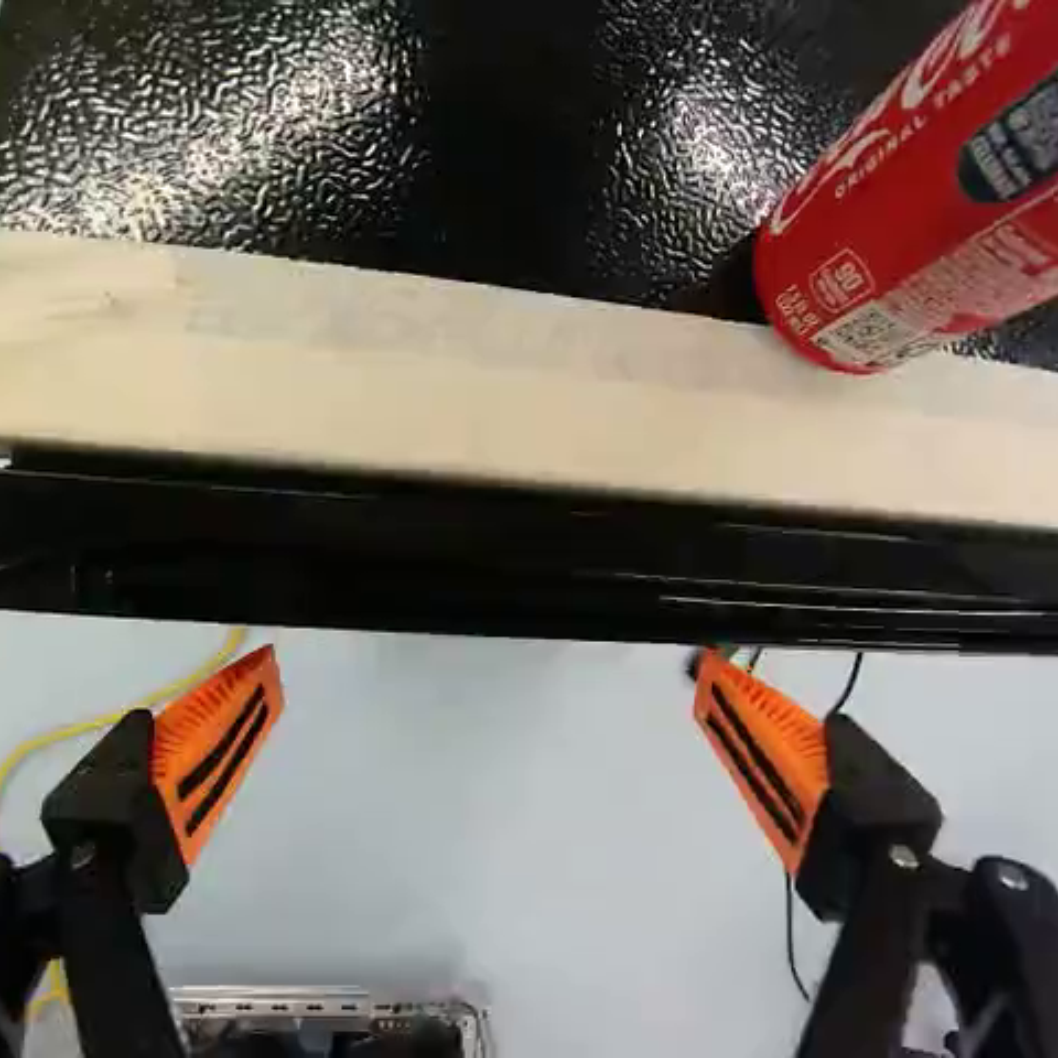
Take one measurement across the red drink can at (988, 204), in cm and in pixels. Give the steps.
True size ~ 5.7 cm
Edges: (921, 55), (1033, 304)
Size in pixels = sqrt((1033 - 921)**2 + (304 - 55)**2) = 273 px
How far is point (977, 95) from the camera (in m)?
0.10
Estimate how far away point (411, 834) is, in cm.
88.7
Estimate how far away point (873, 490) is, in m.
0.15
